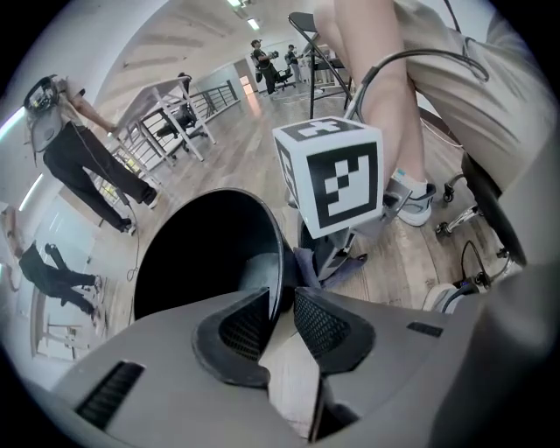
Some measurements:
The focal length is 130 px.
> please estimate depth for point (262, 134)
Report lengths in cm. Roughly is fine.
91 centimetres
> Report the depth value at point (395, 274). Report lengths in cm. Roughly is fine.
24 centimetres
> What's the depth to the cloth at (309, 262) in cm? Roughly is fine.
17 centimetres
